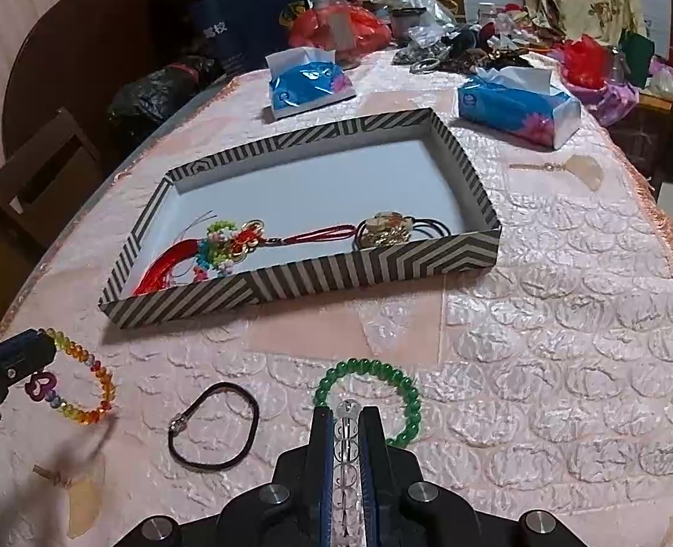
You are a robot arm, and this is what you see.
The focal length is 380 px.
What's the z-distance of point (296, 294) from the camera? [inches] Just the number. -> 10.9
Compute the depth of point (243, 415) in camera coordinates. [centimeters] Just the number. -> 22.1
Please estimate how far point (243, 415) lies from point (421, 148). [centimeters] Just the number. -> 32.6
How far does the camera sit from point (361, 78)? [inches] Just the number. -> 25.2
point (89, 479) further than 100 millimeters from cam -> yes
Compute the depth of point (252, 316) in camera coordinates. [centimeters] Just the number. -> 27.8
